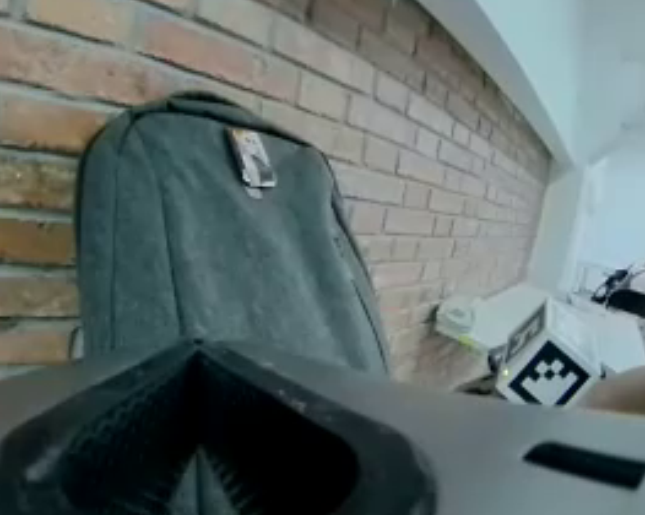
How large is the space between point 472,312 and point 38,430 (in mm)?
1059

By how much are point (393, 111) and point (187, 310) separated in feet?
1.899

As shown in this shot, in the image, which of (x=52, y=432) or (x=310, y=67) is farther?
(x=310, y=67)

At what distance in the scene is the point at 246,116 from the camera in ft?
1.183

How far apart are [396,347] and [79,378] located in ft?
3.120

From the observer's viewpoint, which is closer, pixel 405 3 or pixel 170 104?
pixel 170 104

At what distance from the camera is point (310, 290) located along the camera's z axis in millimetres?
306

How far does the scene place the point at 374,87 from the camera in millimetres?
602

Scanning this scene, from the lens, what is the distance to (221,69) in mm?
376

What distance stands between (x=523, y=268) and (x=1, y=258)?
223.1 centimetres

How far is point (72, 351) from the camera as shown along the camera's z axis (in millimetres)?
349

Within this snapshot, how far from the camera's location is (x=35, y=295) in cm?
29.7

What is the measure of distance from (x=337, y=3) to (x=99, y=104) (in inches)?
15.43

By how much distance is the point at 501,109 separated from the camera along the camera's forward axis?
1.137 m

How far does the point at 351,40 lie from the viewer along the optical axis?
0.529 metres

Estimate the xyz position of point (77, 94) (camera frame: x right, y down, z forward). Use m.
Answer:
(-0.220, -0.146, 0.264)

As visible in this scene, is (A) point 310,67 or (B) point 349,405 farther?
(A) point 310,67

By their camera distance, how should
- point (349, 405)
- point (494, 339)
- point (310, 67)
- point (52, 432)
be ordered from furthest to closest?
point (494, 339) → point (310, 67) → point (349, 405) → point (52, 432)

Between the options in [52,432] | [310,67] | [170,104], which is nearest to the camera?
[52,432]

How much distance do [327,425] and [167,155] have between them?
0.253 m

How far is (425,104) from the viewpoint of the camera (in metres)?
0.750

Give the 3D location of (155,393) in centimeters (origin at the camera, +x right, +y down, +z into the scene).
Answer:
(-4.0, 3.7, 8.9)

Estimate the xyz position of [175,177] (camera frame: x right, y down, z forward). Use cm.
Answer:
(-11.2, -6.0, 26.6)
